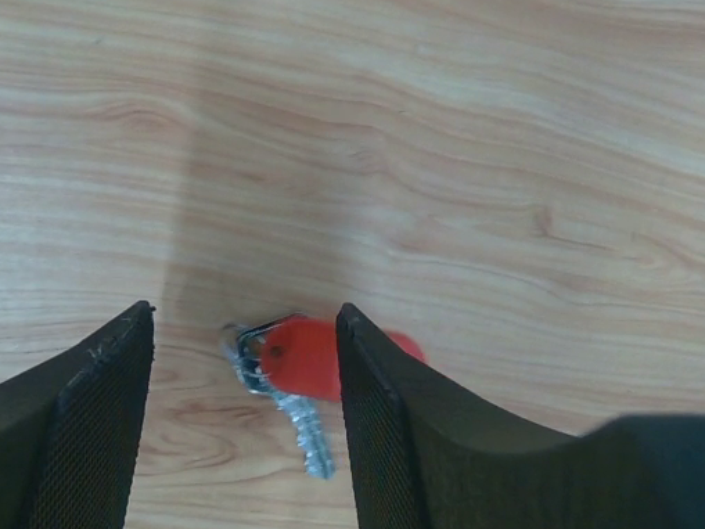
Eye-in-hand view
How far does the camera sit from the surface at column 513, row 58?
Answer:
around 16.6 centimetres
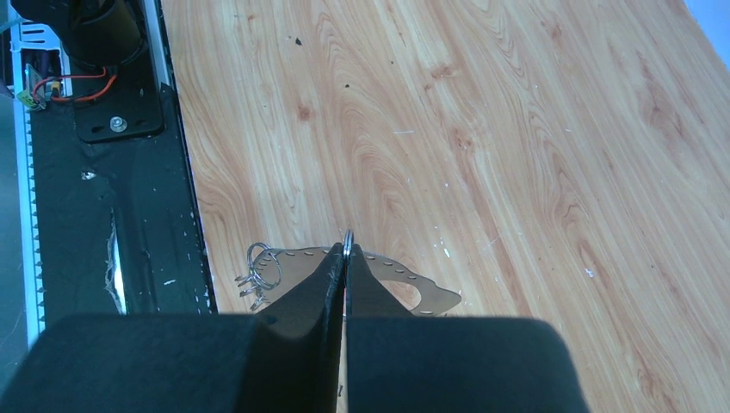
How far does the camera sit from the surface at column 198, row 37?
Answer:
around 38.3 centimetres
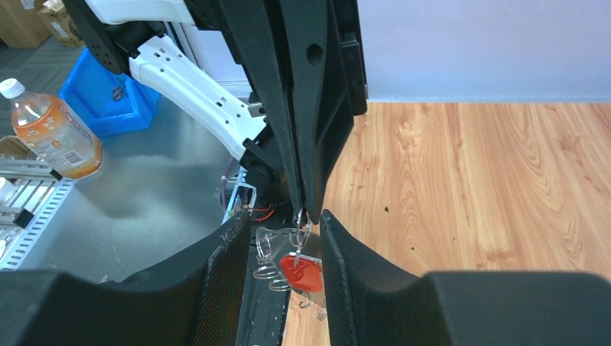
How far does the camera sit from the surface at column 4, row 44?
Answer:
around 292.4 centimetres
